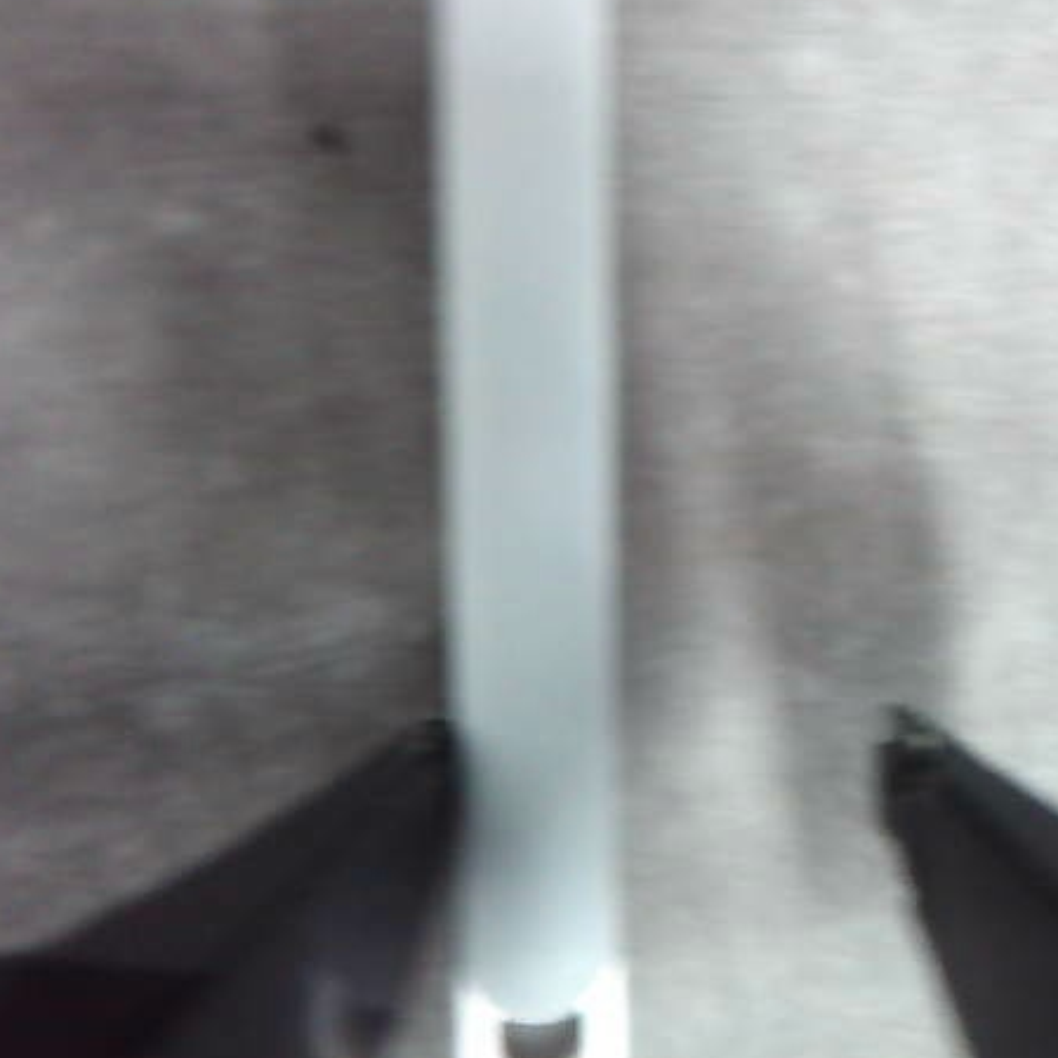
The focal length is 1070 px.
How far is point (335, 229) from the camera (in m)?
0.13
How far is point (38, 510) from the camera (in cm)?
12.1
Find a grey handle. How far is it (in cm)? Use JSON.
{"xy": [524, 505], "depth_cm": 11.8}
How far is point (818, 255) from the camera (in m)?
0.15
